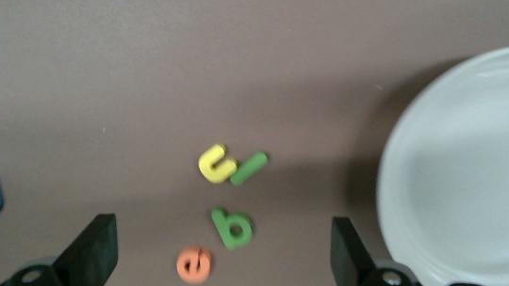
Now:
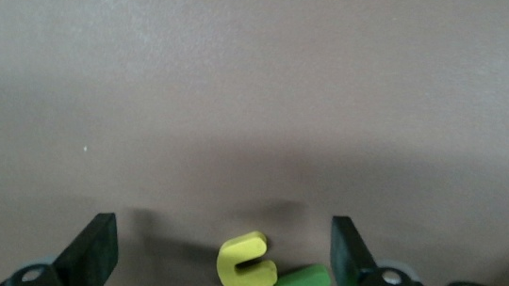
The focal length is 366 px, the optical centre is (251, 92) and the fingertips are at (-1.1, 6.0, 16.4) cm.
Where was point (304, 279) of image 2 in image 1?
[252, 161]
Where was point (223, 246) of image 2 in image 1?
[200, 158]
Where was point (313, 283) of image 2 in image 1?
[257, 162]
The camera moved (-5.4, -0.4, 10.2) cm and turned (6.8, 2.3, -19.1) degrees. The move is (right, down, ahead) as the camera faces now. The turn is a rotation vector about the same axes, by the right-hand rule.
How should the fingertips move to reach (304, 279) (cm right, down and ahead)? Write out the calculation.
Match in image 1: (252, 161)
Lens distortion: small
With the camera's turn undone = (252, 161) rotated by (-6.8, -2.3, 19.1) degrees = (207, 201)
Shift in x = 207 − 304 = -97 px
Pixels from centre = 207 − 251 = -44 px
Depth = (focal length × move right − pixels from centre × move ahead) / shift = (366 × (-5.4) − (-44) × 10.2) / (-97) = (-1976.4 − (-448.8)) / (-97) = -1527.6 / (-97) = 15.7 cm
Right of the camera = (x − centre x) × depth / focal length = (304 − 251) × 15.7 / 366 = 2.3 cm
Down from the camera = (y − centre y) × depth / focal length = (279 − 92) × 15.7 / 366 = 8.0 cm
Offset = (right, down, depth) − fingertips = (2.3, 8.0, 15.7) − (-1.1, 6.0, 16.4) = (3.4, 2.0, -0.7) cm
Would closing now pinch that exact spot? no
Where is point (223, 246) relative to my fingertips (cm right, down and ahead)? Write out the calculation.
Match in image 1: (200, 158)
Lens distortion: small
With the camera's turn undone = (200, 158) rotated by (-6.8, -2.3, 19.1) degrees = (157, 180)
Shift in x = 157 − 223 = -66 px
Pixels from centre = 157 − 251 = -94 px
Depth = (focal length × move right − pixels from centre × move ahead) / shift = (366 × (-5.4) − (-94) × 10.2) / (-66) = (-1976.4 − (-958.8)) / (-66) = -1017.6 / (-66) = 15.4 cm
Right of the camera = (x − centre x) × depth / focal length = (223 − 251) × 15.4 / 366 = -1.2 cm
Down from the camera = (y − centre y) × depth / focal length = (246 − 92) × 15.4 / 366 = 6.5 cm
Offset = (right, down, depth) − fingertips = (-1.2, 6.5, 15.4) − (-1.1, 6.0, 16.4) = (-0.1, 0.5, -1.0) cm
Would closing now pinch that exact spot? yes
